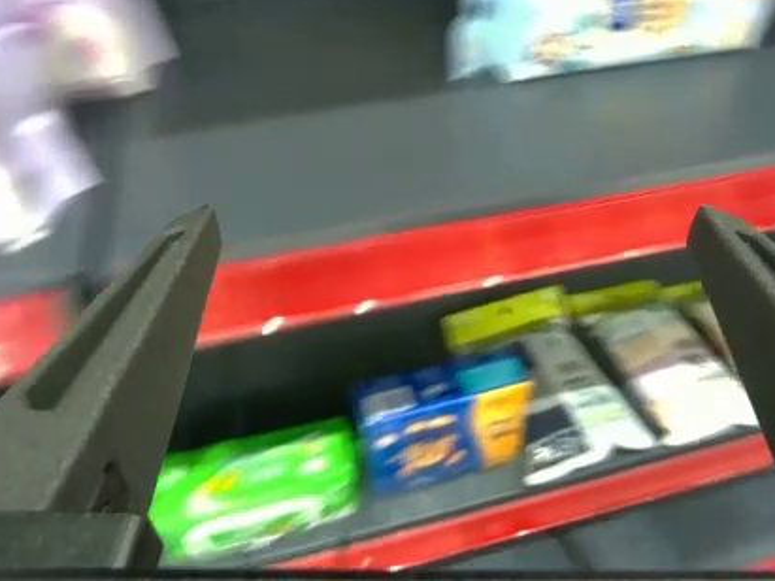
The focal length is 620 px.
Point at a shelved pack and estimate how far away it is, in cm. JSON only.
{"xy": [691, 393], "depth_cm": 71.2}
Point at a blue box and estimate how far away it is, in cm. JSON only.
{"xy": [444, 412], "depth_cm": 57.5}
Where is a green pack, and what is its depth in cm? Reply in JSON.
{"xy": [255, 487], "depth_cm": 56.4}
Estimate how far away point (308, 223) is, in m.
0.33
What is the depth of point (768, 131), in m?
0.40
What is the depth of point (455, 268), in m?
0.35
